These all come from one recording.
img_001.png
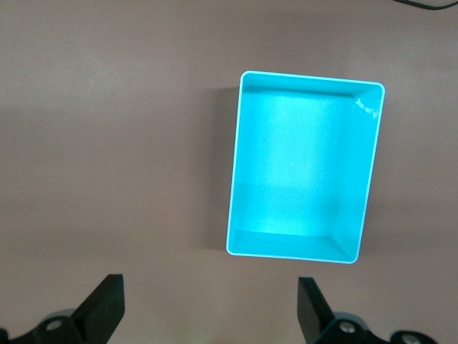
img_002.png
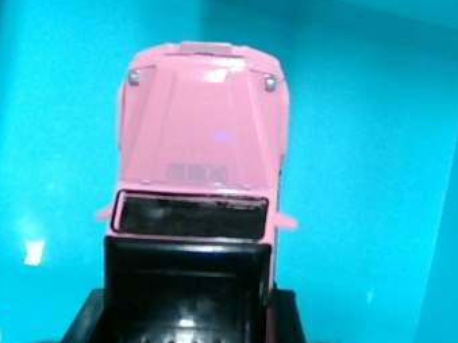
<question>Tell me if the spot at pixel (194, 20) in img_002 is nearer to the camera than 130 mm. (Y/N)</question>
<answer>N.</answer>
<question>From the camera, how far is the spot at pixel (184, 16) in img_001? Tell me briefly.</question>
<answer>It's roughly 568 mm from the lens.</answer>
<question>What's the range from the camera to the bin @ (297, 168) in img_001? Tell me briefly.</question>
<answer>That's 612 mm.</answer>
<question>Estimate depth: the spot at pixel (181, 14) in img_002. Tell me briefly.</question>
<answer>Depth: 304 mm.</answer>
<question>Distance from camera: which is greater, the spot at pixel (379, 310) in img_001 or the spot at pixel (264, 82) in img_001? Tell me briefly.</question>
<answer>The spot at pixel (379, 310) in img_001 is farther.</answer>
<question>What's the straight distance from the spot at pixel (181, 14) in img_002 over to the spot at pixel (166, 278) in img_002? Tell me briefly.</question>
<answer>Somewhere around 202 mm.</answer>
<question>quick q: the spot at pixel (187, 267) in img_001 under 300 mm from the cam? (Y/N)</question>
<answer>N.</answer>
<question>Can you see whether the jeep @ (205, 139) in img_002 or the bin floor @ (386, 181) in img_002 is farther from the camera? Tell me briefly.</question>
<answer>My answer is the bin floor.</answer>
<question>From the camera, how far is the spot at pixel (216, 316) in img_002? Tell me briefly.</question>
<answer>Approximately 146 mm.</answer>
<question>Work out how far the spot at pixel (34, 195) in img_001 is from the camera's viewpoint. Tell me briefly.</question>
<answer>That's 628 mm.</answer>
